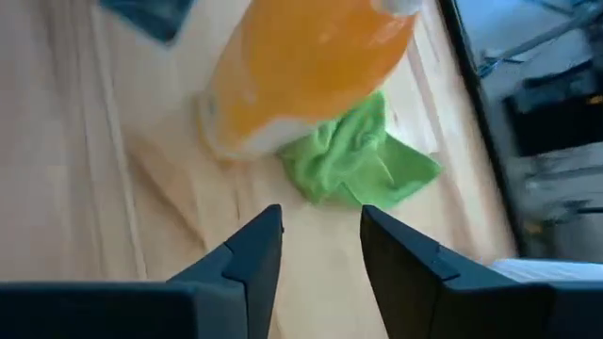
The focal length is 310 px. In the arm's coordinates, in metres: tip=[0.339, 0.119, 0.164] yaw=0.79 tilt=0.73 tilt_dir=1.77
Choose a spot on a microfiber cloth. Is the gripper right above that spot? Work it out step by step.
Microfiber cloth: pixel (359, 162)
Spot straight below the gripper: (219, 233)
Error right in the picture: about 0.130 m
Error up in the picture: about 0.072 m
Picture right, in the arm's axes = (cos(yaw), sin(yaw)) = (cos(0.79), sin(0.79)) = (0.704, 0.710)
Picture up, in the arm's axes = (-sin(yaw), cos(yaw)) = (-0.710, 0.704)
Move = error right * picture right + error up * picture up = 0.130 * (0.704, 0.710) + 0.072 * (-0.710, 0.704) = (0.040, 0.143) m
New position = tip + move = (0.339, 0.119) + (0.040, 0.143) = (0.379, 0.262) m
Distance to move = sqrt(0.040^2 + 0.143^2) = 0.148 m
Lined up (within 0.02 m)? 0.148 >= 0.02, so no
